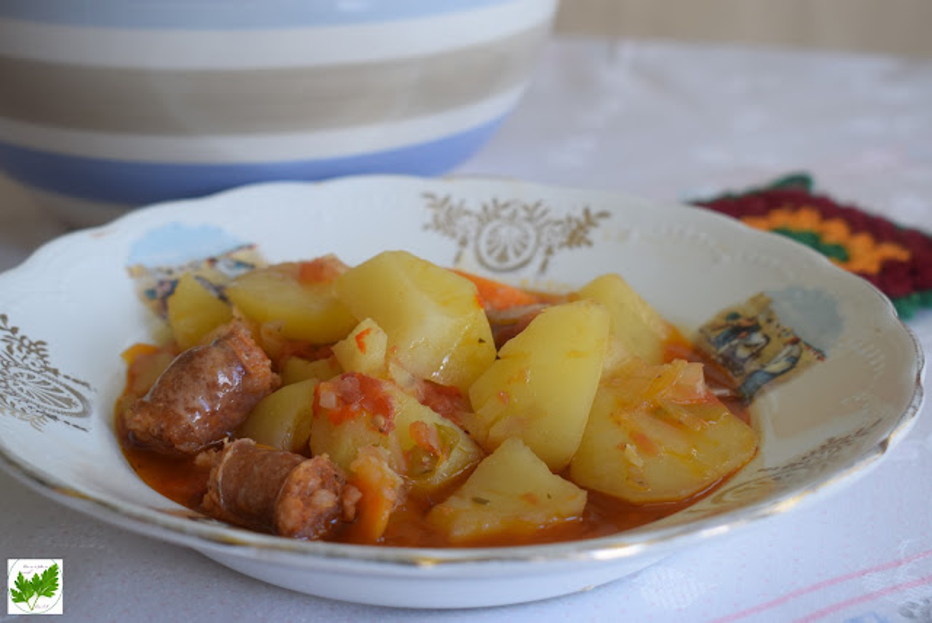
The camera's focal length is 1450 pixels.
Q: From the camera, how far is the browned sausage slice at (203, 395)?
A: 36.1 cm
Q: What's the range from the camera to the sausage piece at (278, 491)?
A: 32.6 cm
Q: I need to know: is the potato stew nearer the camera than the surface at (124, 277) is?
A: yes
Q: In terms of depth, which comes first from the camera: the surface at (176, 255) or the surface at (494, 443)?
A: the surface at (494, 443)
